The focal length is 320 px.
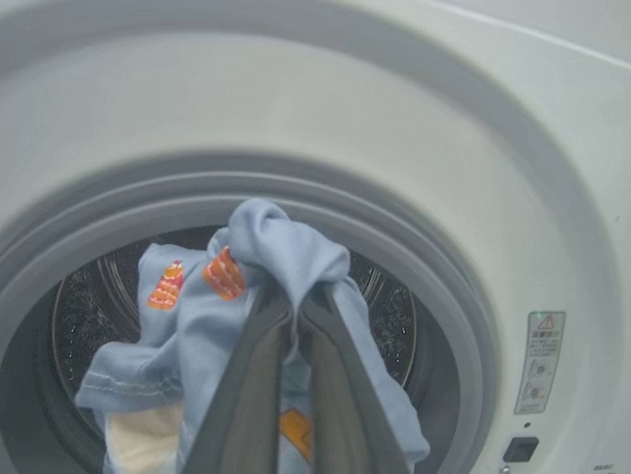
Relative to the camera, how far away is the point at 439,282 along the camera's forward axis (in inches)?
7.15

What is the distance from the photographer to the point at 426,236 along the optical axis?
17.3 centimetres

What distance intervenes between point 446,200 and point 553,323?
0.373 ft

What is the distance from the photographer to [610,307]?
0.619 ft

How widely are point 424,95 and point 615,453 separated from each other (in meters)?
0.294

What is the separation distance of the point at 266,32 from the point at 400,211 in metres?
0.102

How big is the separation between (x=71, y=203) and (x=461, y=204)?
0.188m

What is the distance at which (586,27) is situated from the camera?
14.2 cm

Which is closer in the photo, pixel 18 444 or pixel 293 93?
pixel 293 93

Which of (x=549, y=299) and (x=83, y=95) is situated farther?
(x=549, y=299)

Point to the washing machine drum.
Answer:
(81,309)

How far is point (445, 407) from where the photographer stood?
0.216 m

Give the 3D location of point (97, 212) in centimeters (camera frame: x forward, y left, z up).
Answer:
(14.3, 10.1, 1.1)

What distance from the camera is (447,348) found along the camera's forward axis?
19.6cm

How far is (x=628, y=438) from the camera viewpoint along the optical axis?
23.1 cm

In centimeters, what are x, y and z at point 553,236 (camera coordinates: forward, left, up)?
(17.8, -12.9, 0.1)

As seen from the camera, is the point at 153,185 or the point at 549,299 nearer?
the point at 153,185

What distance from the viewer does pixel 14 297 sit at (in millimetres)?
151
